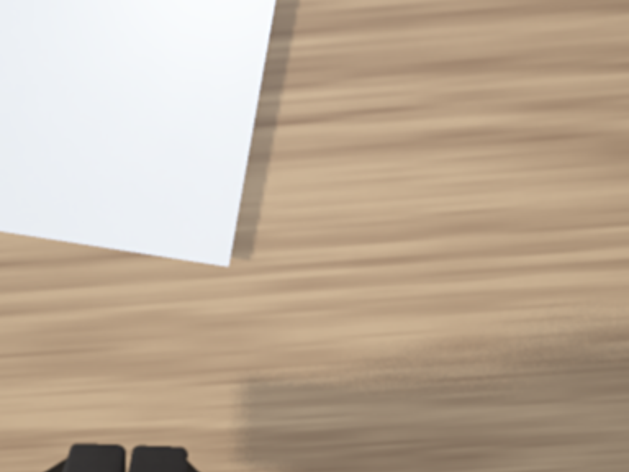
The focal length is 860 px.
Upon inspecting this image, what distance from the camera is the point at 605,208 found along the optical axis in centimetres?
12.2

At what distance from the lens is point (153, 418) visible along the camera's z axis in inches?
5.03

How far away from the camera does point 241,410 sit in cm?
12.8

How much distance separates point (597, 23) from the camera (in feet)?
0.372

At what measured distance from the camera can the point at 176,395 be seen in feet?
0.416

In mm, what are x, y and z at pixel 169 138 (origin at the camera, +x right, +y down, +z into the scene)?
(-19, -13, 110)

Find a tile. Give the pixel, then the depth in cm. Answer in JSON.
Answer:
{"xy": [69, 43], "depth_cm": 10.5}

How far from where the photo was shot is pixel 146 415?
0.418 feet

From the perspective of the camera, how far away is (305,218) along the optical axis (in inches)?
4.69

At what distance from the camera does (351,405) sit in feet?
0.425
